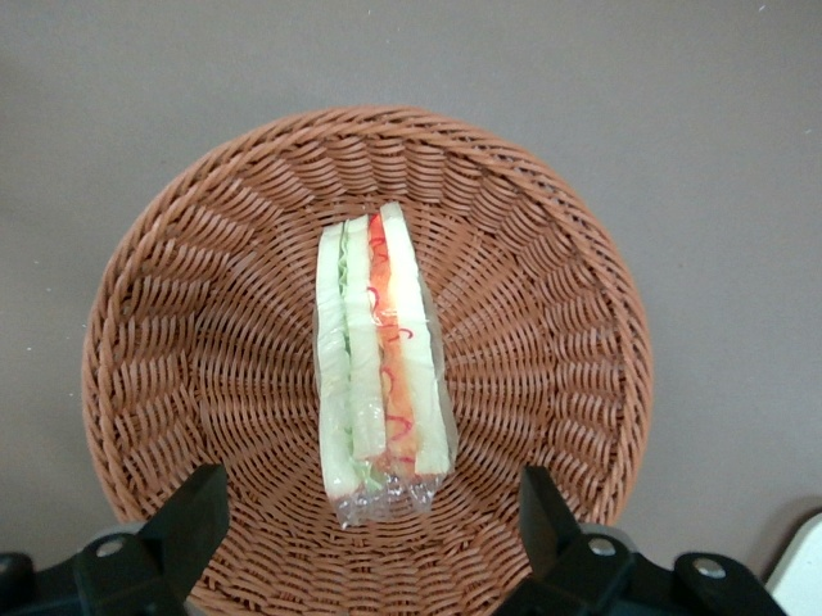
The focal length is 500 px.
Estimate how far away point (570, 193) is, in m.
0.246
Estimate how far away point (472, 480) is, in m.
0.304
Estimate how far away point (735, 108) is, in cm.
30.1
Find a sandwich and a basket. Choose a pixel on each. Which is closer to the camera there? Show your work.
Sandwich: pixel (383, 365), depth: about 20.3 cm
Basket: pixel (194, 333), depth: about 29.1 cm
Depths: 20.3 < 29.1
Closer to the camera: sandwich
